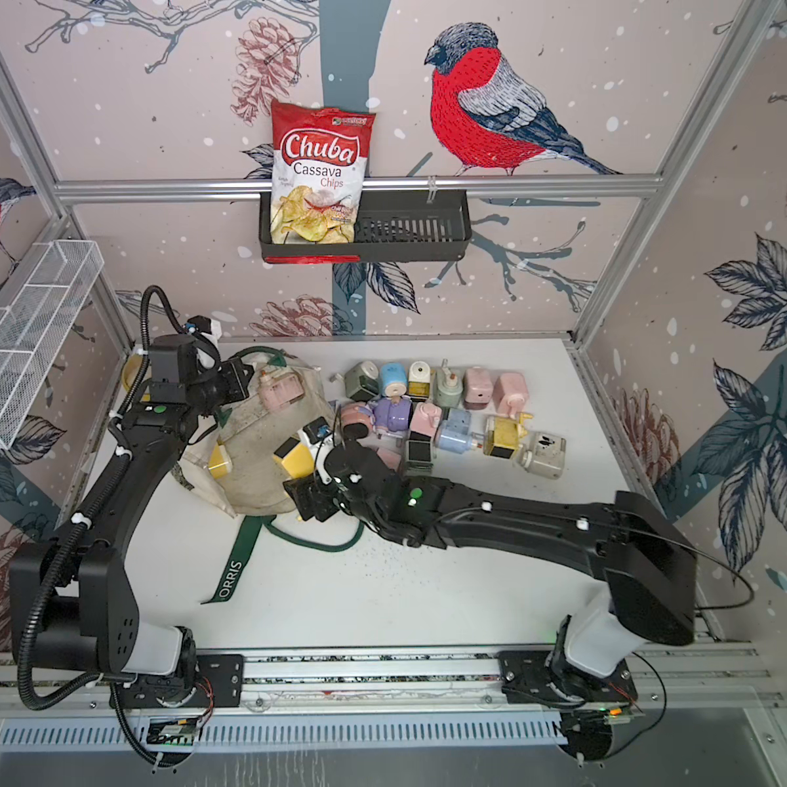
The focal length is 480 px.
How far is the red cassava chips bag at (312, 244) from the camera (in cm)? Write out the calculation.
Edge pixels: (271, 244), (353, 244)
Physical span ≈ 15.8 cm
Apparent span = 353 - 271 = 82 px
Depth = focal length * physical span / apparent span = 480 * 15.8 / 82 = 92.5 cm
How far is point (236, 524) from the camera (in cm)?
91.0
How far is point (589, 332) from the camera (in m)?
1.232
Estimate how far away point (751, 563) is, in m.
0.771
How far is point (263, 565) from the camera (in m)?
0.868
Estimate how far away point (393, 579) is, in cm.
85.0
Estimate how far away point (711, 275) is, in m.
0.833
